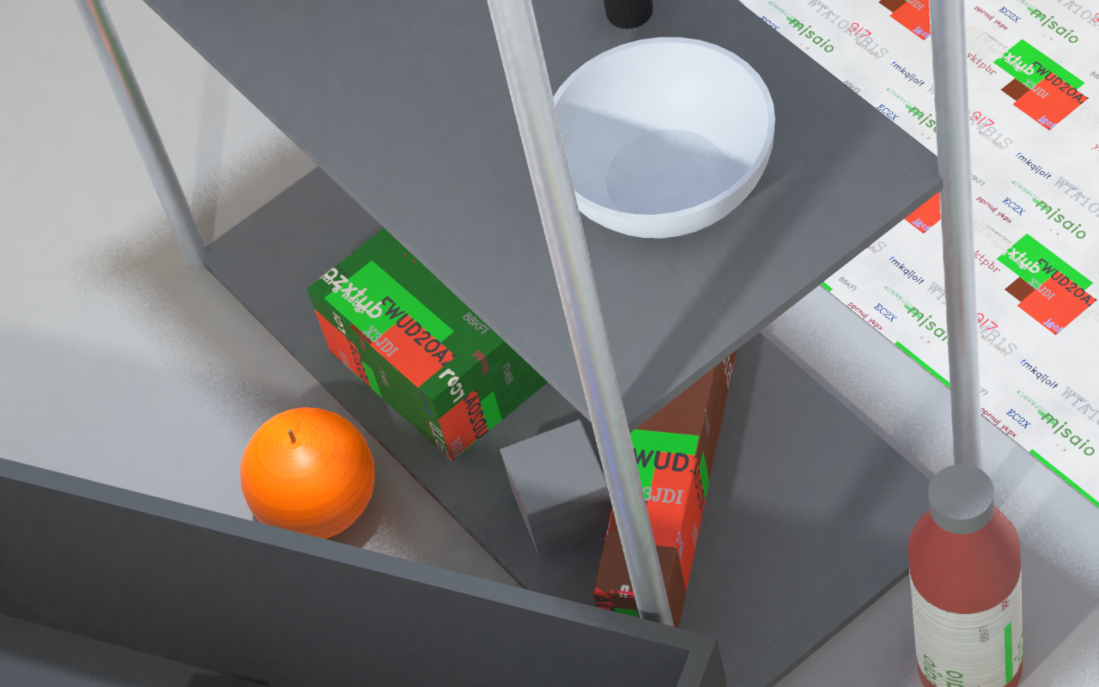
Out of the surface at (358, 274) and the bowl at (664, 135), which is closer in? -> The bowl at (664, 135)
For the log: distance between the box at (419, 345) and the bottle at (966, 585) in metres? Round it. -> 0.3 m
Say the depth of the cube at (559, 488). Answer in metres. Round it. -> 1.5 m
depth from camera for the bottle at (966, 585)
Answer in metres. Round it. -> 1.3 m
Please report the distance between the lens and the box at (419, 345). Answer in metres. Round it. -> 1.5 m
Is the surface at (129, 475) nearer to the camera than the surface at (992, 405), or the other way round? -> The surface at (129, 475)
